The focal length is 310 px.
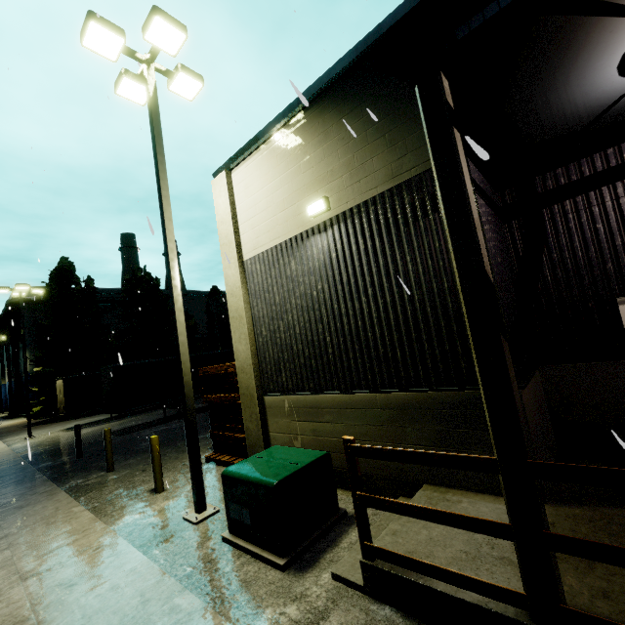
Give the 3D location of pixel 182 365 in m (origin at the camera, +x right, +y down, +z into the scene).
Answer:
(-2.64, 1.08, 6.33)

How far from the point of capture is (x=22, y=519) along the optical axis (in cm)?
691

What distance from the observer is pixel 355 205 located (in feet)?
19.3

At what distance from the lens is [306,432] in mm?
6875

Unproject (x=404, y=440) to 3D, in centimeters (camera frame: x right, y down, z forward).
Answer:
(158, 220, 536)

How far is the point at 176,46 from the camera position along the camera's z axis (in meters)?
6.83

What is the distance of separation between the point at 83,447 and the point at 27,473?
3.81m

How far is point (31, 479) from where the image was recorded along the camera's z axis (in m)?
9.90

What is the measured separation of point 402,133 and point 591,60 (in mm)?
2515

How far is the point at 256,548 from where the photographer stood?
4.63m

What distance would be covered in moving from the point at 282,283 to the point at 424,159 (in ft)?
12.4

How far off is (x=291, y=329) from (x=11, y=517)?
7701mm

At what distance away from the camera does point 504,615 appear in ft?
8.78

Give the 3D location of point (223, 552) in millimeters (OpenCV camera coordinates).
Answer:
(-1384, 3713, 4840)

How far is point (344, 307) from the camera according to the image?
6.12 m

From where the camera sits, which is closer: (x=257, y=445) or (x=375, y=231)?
(x=375, y=231)

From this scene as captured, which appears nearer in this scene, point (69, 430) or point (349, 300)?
point (349, 300)

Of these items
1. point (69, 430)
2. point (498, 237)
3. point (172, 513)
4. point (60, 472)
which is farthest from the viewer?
point (69, 430)

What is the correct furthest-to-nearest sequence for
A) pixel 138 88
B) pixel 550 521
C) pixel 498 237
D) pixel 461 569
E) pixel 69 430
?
pixel 69 430
pixel 138 88
pixel 498 237
pixel 550 521
pixel 461 569

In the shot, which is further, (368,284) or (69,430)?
(69,430)

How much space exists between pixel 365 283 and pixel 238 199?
14.9 ft

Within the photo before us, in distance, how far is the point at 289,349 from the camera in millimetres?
7148

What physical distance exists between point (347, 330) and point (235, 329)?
3383mm
